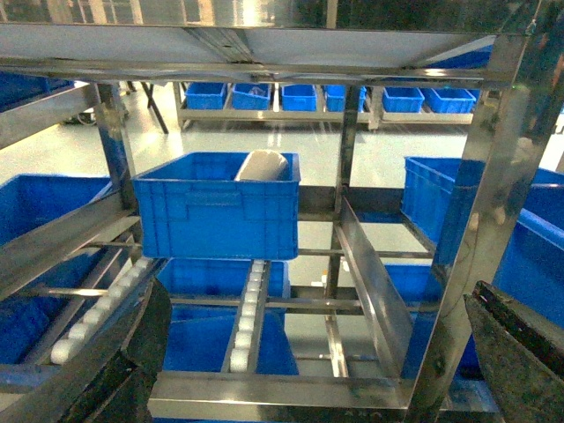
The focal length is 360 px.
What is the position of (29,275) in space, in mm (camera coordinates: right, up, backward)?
(-511, -110, -691)

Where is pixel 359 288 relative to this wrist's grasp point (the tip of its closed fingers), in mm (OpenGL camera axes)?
(129, -117, -618)

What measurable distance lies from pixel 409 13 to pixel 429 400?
1.244 feet

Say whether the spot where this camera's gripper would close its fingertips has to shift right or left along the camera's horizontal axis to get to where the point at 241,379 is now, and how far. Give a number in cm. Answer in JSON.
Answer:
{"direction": "left", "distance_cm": 7.0}

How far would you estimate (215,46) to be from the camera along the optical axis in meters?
0.336

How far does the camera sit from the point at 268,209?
67.8cm

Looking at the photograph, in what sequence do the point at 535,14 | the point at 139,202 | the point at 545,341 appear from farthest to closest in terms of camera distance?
the point at 139,202
the point at 535,14
the point at 545,341

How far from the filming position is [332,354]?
1.087m

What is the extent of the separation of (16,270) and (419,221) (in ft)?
2.989

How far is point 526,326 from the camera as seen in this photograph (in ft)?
0.263

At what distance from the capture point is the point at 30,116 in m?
0.731

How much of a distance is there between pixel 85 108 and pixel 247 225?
56.5cm

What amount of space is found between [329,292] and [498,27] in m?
1.119

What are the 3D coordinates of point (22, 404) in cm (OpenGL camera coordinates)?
(-4.9, -3.4, -6.5)

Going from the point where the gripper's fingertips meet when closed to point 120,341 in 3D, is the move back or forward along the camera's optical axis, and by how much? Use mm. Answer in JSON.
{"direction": "back", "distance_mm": 23}

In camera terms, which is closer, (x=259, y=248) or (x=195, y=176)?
(x=259, y=248)

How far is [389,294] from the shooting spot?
0.569m

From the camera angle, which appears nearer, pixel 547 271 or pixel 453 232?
pixel 453 232

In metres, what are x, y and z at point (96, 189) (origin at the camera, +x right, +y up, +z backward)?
(-0.645, 0.102, -1.176)

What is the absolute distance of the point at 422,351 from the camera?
36.1cm

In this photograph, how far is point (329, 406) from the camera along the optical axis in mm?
407

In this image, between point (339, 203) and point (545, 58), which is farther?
point (339, 203)

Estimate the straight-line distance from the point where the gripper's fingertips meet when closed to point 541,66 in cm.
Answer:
22.2

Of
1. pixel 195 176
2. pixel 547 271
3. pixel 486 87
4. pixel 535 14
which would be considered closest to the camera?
pixel 535 14

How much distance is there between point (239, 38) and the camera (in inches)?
11.37

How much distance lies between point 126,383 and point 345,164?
3.228 ft

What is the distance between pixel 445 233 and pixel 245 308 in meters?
0.359
